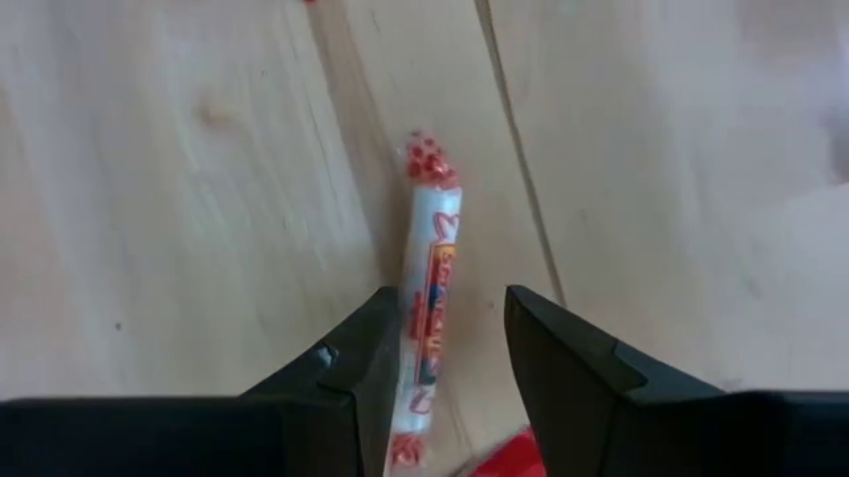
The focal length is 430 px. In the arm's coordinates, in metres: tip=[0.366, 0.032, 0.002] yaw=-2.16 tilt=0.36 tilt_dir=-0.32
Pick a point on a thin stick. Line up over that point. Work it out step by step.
Thin stick: pixel (431, 286)
Spot straight below the gripper: (464, 304)
Gap right in the picture ~ -0.008 m
Gap up in the picture ~ 0.005 m
Picture right, in the arm's axes = (cos(yaw), sin(yaw)) = (cos(-2.16), sin(-2.16)) = (-0.556, -0.831)
Picture up, in the arm's axes = (-sin(yaw), cos(yaw)) = (0.831, -0.556)
Move = gap right * picture right + gap up * picture up = -0.008 * (-0.556, -0.831) + 0.005 * (0.831, -0.556) = (0.009, 0.004) m
Target = tip + move = (0.366, 0.032) + (0.009, 0.004) = (0.375, 0.036) m
Distance to move = sqrt(0.009**2 + 0.004**2) = 0.010 m
Lined up before moving (within 0.02 m)? 0.010 < 0.02, so yes
